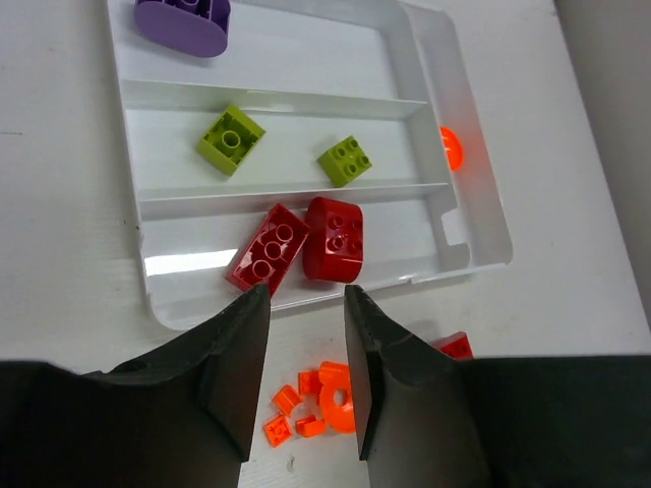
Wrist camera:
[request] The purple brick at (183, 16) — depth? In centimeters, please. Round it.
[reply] 26
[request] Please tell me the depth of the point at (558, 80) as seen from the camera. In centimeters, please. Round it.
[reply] 58
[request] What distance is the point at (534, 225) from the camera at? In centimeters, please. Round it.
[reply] 47
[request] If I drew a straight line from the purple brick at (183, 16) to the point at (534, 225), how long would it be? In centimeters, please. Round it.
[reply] 42
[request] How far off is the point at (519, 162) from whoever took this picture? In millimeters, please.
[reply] 484
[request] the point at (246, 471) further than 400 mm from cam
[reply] no
